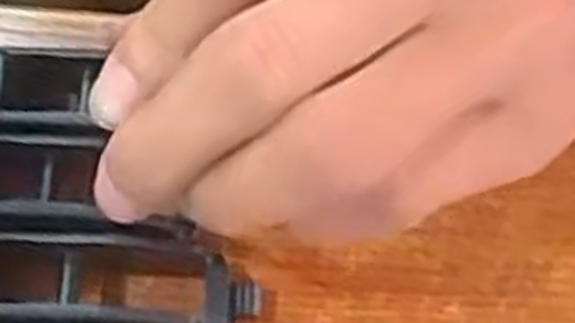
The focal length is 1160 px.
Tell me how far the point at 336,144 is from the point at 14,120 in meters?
0.07

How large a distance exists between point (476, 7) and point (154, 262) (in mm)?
81

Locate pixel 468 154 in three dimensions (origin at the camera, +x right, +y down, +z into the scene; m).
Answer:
(0.029, -0.001, 0.188)

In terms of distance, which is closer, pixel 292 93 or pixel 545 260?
pixel 292 93

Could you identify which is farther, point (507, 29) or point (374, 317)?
point (374, 317)

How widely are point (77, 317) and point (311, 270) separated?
1.80 inches

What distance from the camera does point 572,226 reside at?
0.747ft

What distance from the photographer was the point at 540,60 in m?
0.19

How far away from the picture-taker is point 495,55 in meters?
0.18

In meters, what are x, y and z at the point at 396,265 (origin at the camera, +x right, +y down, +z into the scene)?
(0.021, 0.020, 0.224)

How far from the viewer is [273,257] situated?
0.731ft

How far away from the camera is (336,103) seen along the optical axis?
17.8 centimetres

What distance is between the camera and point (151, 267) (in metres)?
0.22

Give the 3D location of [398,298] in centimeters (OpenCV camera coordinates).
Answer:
(2.1, 2.6, 22.2)

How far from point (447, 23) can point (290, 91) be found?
28mm

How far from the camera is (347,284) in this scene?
222 millimetres

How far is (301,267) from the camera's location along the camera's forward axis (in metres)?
0.22

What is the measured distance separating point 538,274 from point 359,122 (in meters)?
0.07

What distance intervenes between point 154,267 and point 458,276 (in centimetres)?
5.8

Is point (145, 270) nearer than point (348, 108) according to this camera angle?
No

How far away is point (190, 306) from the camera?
0.727 feet
